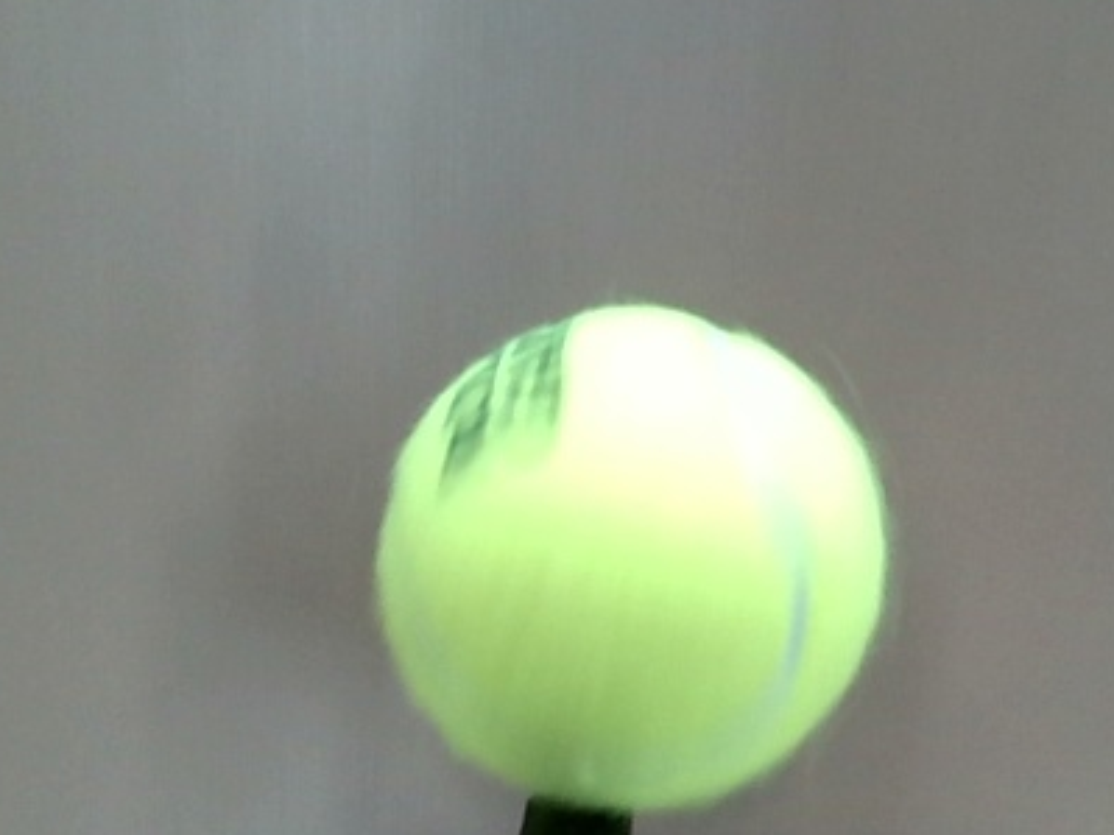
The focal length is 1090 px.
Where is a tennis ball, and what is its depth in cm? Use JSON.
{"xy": [635, 529], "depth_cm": 13.1}
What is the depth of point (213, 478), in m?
0.17
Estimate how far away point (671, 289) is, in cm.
17.5
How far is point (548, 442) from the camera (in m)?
0.13
